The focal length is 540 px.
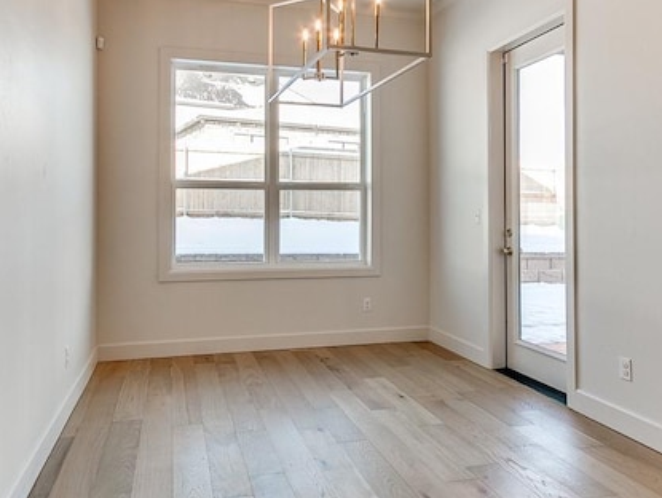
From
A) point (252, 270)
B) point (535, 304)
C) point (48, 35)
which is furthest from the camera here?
point (252, 270)

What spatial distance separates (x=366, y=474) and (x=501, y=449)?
27.4 inches

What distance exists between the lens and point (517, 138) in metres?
3.80

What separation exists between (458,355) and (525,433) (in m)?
1.50

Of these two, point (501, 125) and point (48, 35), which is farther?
point (501, 125)

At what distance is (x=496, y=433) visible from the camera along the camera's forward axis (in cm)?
279

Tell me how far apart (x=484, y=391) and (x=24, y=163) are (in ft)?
9.20

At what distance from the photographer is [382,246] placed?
15.3 ft

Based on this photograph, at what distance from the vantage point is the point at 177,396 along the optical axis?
3.29 m

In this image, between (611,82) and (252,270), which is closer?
(611,82)

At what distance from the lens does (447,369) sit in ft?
12.8

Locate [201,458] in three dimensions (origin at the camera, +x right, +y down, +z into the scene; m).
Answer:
(-0.58, 0.93, 2.47)

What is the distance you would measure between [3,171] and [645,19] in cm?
286

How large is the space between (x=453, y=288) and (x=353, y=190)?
1169mm

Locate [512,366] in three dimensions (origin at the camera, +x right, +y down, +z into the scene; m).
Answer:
(1.27, 0.82, 3.90)

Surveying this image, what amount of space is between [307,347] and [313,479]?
2189 mm

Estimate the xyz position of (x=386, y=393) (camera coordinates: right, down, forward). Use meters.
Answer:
(0.34, 0.87, 3.38)

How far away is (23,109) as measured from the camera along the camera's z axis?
202 centimetres

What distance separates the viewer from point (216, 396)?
10.8 ft

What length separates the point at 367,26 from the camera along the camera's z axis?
449cm

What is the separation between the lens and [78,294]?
3.24 meters

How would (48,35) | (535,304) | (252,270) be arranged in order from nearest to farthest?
1. (48,35)
2. (535,304)
3. (252,270)

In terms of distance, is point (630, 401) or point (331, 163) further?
point (331, 163)
